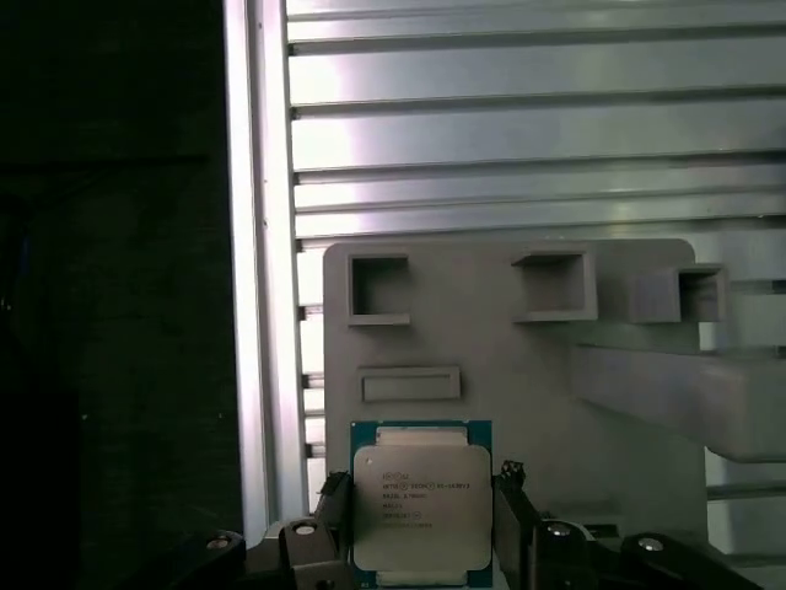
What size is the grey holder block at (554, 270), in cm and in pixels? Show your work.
Physical size ≈ 3.9 cm
Edges: (554, 243), (556, 321)
Size in pixels = sqrt((556 - 554)^2 + (321 - 243)^2) = 78 px
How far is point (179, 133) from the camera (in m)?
1.121
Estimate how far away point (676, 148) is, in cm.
29.1
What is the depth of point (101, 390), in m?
1.099
